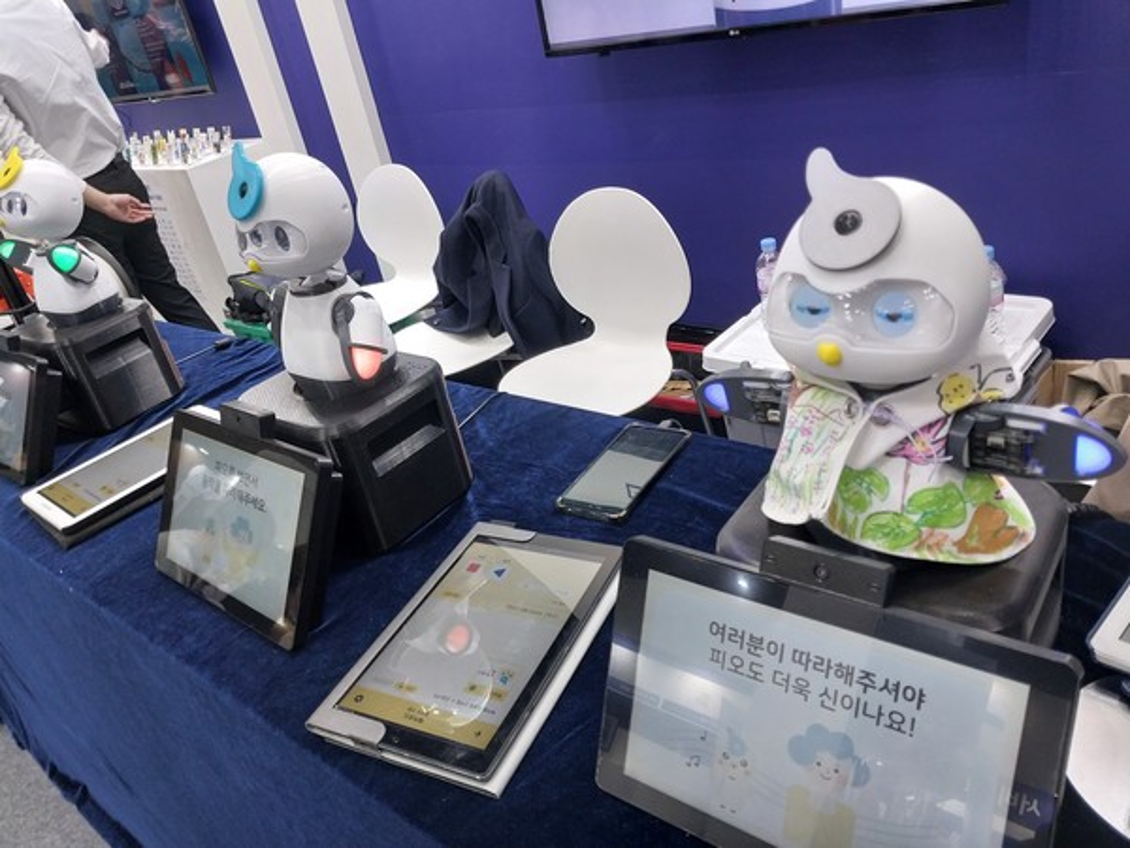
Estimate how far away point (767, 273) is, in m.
1.861
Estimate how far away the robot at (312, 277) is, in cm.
82.4
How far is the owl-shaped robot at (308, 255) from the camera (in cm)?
82.4
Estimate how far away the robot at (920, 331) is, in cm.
47.5
